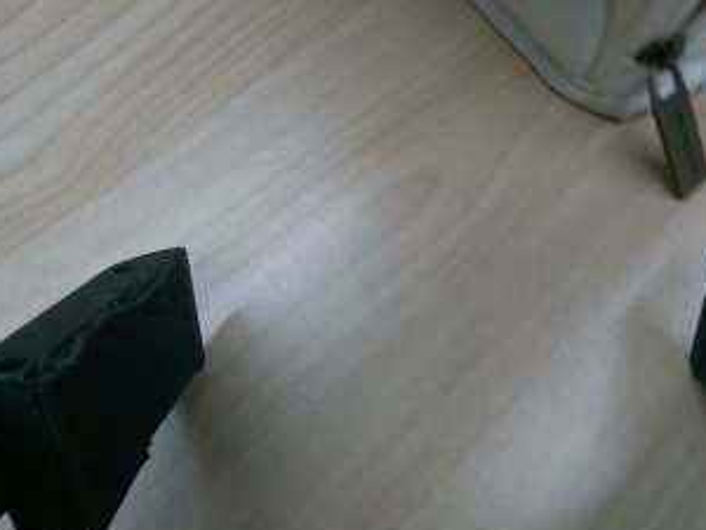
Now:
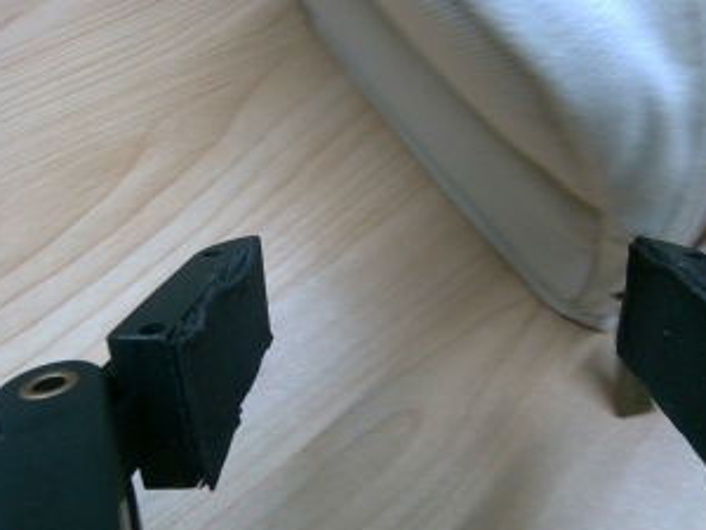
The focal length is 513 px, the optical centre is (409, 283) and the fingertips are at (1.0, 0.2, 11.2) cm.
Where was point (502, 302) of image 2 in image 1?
[505, 77]
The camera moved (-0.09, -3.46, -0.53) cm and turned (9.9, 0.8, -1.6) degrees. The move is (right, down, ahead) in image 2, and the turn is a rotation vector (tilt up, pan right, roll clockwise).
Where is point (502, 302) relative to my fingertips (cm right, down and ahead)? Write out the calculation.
Same point in image 1: (505, 77)
Lens distortion: small
Corrected for the turn = (505, 77) rotated by (-9.9, -0.8, 1.6) degrees = (497, 177)
Shift in y = 177 - 302 = -125 px
Pixels from centre = 177 - 283 = -106 px
Depth = (focal length × move down - pixels from centre × move ahead) / shift = (513 × (-3.46) - (-106) × (-0.53)) / (-125) = (-1774.98 - 56.18) / (-125) = -1831.16 / (-125) = 14.6 cm
Right of the camera = (x - centre x) × depth / focal length = (502 - 409) × 14.6 / 513 = 2.6 cm
Down from the camera = (y - centre y) × depth / focal length = (302 - 283) × 14.6 / 513 = 0.5 cm
Offset = (right, down, depth) - fingertips = (2.6, 0.5, 14.6) - (1.0, 0.2, 11.2) = (1.6, 0.3, 3.4) cm
Is that point where the fingertips would close? no
